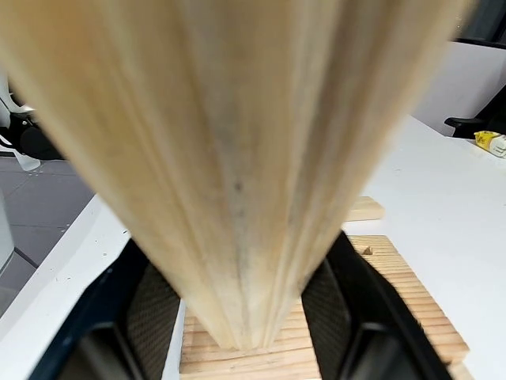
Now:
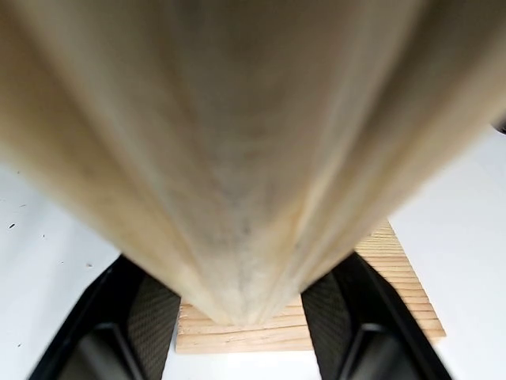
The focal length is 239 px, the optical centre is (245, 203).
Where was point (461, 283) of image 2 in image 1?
out of view
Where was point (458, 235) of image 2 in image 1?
out of view
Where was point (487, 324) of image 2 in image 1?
out of view
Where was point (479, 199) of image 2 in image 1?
out of view
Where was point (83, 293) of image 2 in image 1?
on the gripper
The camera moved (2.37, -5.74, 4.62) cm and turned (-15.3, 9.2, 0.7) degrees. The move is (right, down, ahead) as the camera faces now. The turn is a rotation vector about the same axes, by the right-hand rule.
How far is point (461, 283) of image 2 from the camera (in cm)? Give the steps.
Match in image 1: out of view, so can't triangulate
Depth ≈ 27.4 cm
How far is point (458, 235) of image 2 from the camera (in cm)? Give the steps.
Match in image 1: out of view, so can't triangulate
Depth ≈ 32.0 cm
